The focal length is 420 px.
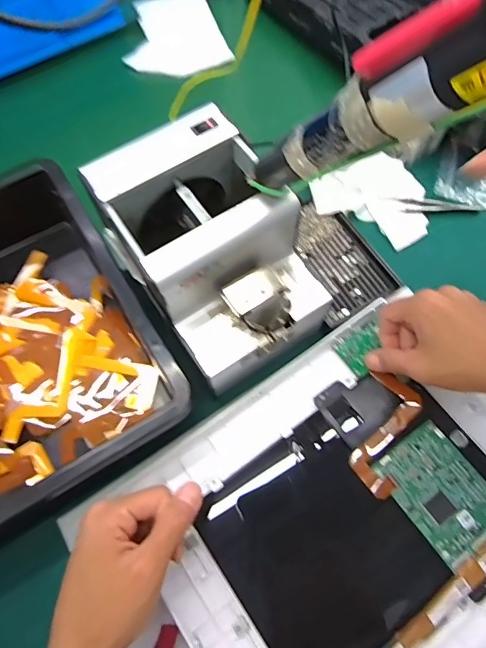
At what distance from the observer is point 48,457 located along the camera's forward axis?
376 millimetres

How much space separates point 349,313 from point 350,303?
0.041ft

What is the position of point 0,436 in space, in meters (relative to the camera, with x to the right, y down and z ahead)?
(-0.212, 0.099, 0.370)

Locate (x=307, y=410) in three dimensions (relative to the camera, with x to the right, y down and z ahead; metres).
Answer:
(0.059, 0.078, 0.382)

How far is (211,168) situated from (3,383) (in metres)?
0.269

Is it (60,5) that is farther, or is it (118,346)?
(60,5)

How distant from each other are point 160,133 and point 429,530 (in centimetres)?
38.2

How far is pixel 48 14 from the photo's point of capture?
53.5 cm

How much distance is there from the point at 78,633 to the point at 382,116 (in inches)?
12.39

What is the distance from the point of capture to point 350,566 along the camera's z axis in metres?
0.532

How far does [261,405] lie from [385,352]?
121 millimetres

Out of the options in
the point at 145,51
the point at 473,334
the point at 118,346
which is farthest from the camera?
the point at 145,51

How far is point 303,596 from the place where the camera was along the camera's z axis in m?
0.511

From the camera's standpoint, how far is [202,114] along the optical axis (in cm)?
33.6

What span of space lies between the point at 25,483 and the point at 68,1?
1.906 feet

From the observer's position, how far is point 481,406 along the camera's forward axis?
37.5 centimetres

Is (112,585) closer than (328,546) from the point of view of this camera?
Yes

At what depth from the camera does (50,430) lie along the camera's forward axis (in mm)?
378

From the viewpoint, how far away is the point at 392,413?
14.51 inches

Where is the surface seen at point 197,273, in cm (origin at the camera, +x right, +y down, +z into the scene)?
(-3.2, -3.6, 30.0)

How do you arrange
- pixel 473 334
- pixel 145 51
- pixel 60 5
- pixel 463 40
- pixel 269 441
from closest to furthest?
pixel 463 40
pixel 473 334
pixel 269 441
pixel 60 5
pixel 145 51

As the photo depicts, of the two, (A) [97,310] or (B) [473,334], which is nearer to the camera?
(B) [473,334]

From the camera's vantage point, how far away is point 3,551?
2.139 ft
